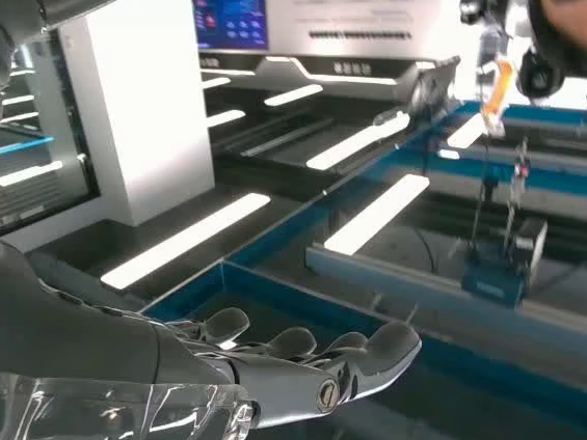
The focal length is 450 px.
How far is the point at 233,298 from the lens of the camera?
2446 mm

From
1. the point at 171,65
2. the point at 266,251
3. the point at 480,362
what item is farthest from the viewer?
the point at 171,65

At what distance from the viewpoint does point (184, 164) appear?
3716 millimetres

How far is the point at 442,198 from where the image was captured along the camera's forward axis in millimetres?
3606

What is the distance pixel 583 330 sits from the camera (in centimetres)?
187.9

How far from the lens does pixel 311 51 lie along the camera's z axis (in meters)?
5.717

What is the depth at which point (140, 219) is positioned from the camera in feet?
11.404

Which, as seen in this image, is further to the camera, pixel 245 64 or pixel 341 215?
pixel 245 64

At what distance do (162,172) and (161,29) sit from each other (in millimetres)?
1059

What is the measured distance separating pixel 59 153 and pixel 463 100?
4.465 metres

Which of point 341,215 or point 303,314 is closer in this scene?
point 303,314

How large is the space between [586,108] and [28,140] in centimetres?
509.4

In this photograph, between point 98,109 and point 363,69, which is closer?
point 98,109

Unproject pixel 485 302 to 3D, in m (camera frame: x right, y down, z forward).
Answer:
(0.900, 0.388, 2.072)

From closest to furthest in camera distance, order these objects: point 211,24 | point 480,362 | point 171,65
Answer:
point 480,362 → point 171,65 → point 211,24

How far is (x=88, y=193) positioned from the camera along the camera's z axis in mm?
3672

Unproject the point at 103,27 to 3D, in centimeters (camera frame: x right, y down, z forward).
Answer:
(-125.9, -127.5, 298.8)

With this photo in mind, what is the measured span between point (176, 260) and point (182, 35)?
5.996 ft

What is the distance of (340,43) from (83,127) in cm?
343.1

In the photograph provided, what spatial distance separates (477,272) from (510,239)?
0.205m

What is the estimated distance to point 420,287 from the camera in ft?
7.487

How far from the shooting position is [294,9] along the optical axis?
18.085 feet

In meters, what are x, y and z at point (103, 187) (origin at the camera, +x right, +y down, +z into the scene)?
(-1.490, -0.255, 3.518)
